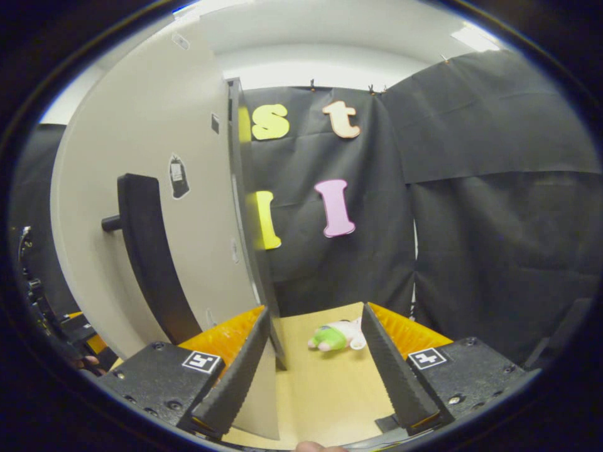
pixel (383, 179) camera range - 36.6 inches.
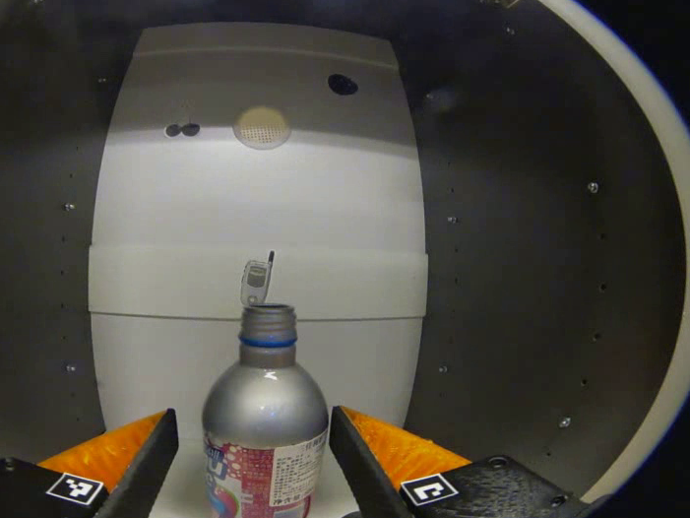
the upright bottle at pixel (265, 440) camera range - 4.1 inches.
